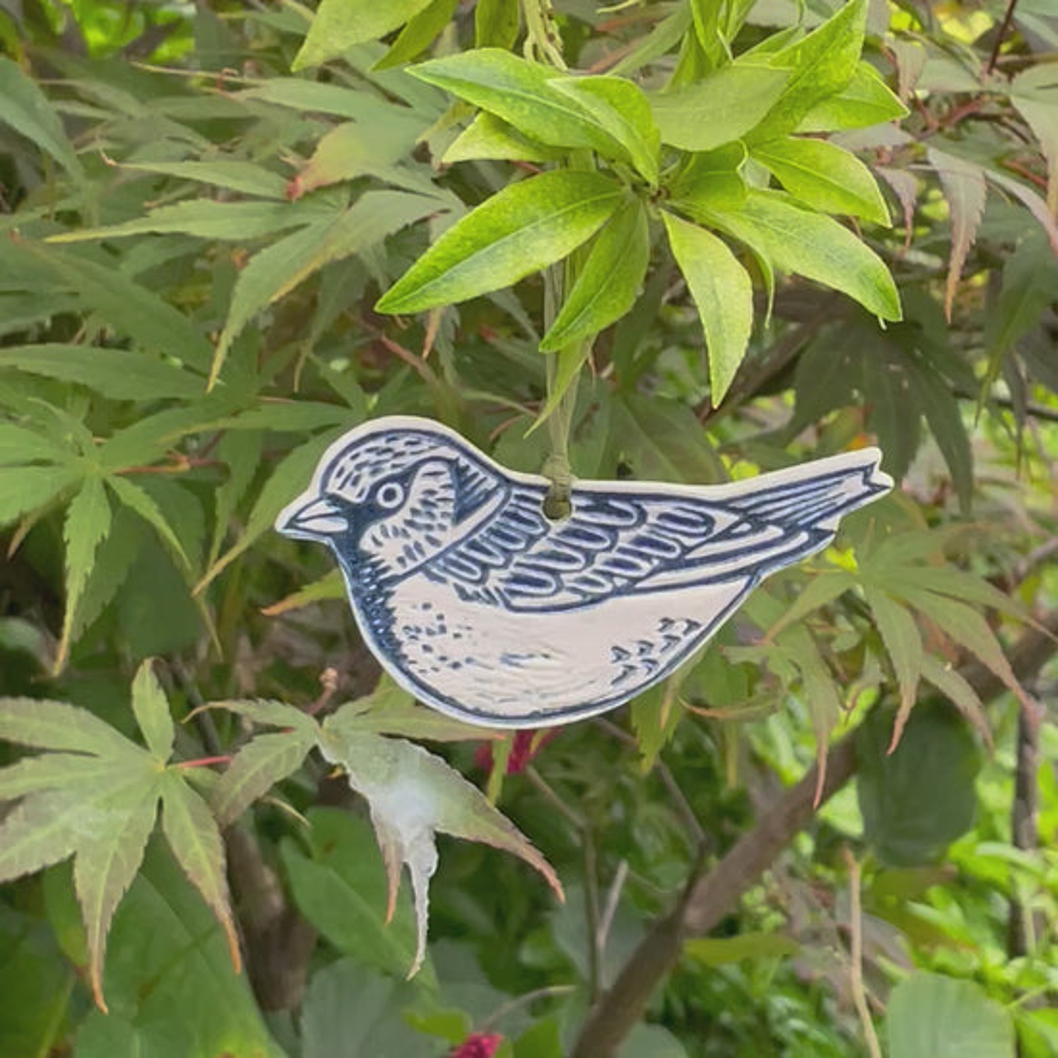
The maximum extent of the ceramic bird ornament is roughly 9.4 cm.
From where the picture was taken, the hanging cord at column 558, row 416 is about 28.9 cm away.
